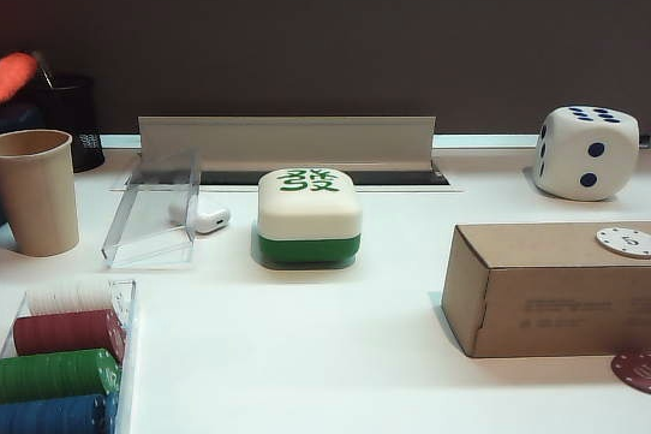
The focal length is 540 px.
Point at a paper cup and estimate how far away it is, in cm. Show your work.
Location: (28, 162)
Opposite edges: (23, 131), (32, 255)
Size in the image = √((32 - 23)² + (255 - 131)²) = 124 px
Physical size ≈ 10.7 cm
Depth = focal length · physical size / size in the image = 540 · 10.7 / 124 = 46.6 cm
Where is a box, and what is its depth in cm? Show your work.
Location: (532, 289)
Opposite edges: (545, 224), (548, 355)
Size in the image = √((548 - 545)² + (355 - 224)²) = 131 px
Physical size ≈ 8.8 cm
Depth = focal length · physical size / size in the image = 540 · 8.8 / 131 = 36.3 cm
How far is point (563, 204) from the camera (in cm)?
57.2
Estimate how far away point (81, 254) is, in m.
0.486
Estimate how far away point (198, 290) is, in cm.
43.2
